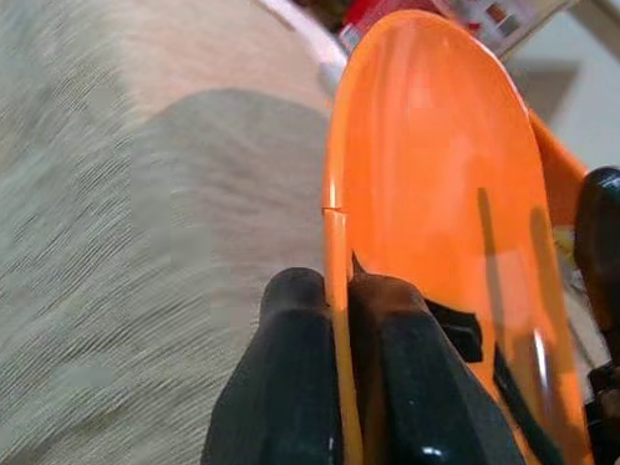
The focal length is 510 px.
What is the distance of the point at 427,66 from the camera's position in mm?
165

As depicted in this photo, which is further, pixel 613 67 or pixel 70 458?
pixel 613 67

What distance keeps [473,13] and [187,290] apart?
51.9 centimetres

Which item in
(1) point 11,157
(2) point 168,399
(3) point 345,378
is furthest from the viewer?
(1) point 11,157

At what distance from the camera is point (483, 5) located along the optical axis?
54.7cm

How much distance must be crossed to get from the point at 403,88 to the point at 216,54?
5.11 inches

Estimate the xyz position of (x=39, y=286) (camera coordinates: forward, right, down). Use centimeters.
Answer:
(18.3, -10.0, 2.0)

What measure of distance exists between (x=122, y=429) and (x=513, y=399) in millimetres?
137

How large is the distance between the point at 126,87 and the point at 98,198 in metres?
0.046

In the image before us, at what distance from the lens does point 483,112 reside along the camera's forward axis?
0.638 ft

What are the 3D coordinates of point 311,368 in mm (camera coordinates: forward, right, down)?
(65, 0, 18)

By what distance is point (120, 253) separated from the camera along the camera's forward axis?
0.553 feet

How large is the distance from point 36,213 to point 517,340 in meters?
0.195

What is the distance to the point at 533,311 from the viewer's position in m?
0.207

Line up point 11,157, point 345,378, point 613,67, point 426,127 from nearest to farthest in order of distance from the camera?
point 345,378 → point 426,127 → point 11,157 → point 613,67

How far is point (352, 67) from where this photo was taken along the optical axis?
0.114 metres

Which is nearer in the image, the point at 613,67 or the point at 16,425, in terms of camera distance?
the point at 16,425

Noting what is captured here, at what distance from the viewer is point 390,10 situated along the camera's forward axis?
0.433m

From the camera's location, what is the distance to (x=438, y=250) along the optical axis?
0.171 meters

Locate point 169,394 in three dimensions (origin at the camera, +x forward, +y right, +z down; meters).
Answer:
(0.146, -0.041, 0.048)

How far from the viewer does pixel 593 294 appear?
196 millimetres

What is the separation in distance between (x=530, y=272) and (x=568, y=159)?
5.0 cm

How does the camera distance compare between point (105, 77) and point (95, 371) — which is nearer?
point (95, 371)
